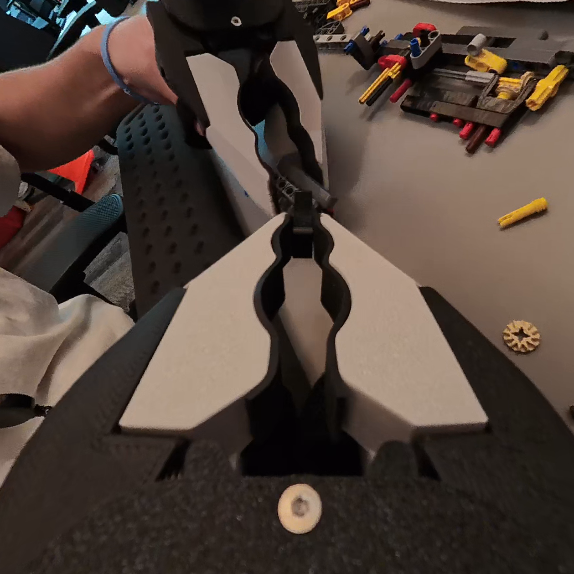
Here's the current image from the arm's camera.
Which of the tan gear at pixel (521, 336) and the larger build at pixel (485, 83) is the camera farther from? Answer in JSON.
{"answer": "larger build"}

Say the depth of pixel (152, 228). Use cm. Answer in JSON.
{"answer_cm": 31.1}

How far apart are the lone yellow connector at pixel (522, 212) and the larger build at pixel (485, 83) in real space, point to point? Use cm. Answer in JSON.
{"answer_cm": 8.5}

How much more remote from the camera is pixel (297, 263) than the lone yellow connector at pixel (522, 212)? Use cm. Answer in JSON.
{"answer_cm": 7.4}

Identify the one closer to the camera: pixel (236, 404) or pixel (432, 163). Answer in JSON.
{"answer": "pixel (236, 404)"}

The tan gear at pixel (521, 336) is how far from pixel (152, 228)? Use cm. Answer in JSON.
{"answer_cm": 27.3}

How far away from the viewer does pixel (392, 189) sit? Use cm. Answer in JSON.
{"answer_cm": 21.1}

